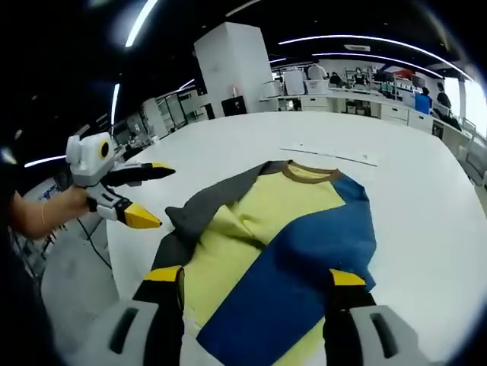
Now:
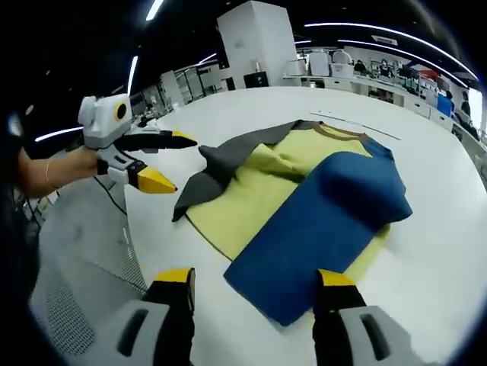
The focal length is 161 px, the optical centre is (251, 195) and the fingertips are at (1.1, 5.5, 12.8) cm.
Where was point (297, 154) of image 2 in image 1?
[260, 213]
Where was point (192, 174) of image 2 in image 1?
[164, 235]
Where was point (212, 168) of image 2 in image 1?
[179, 232]
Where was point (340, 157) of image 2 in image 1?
[298, 226]
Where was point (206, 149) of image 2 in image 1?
[172, 210]
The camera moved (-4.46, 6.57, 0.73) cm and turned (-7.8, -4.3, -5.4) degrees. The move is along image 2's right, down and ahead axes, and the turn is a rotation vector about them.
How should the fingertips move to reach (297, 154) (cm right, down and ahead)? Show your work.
Match in image 1: (260, 213)
Lens distortion: small
Corrected for the turn = (260, 213) rotated by (7.8, 4.3, 5.4) degrees = (271, 192)
Parallax in y = 192 - 154 = 38 px
Pixels from centre = 192 - 195 = -3 px
Depth = (focal length · move down - pixels from centre · move ahead) / parallax = (161 · 6.57 - (-3) · 0.73) / 38 = (1057.77 - (-2.19)) / 38 = 1059.96 / 38 = 27.9 cm
Right of the camera ≈ 8.5 cm
Down from the camera ≈ -7.6 cm
From the fingertips = (right, down, depth) - fingertips = (8.5, -7.6, 27.9) - (1.1, 5.5, 12.8) = (7.4, -13.1, 15.1) cm
If I closed now, would that point be between the fingertips? no
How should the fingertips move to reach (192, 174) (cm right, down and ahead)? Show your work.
Match in image 1: (164, 235)
Lens distortion: too large to triangulate
Estimated depth ≈ 31.4 cm
Right of the camera ≈ -12.1 cm
Down from the camera ≈ -4.5 cm
From the fingertips = (right, down, depth) - fingertips = (-12.1, -4.5, 31.4) - (1.1, 5.5, 12.8) = (-13.2, -10.0, 18.6) cm
If I closed now, would that point be between the fingertips? no
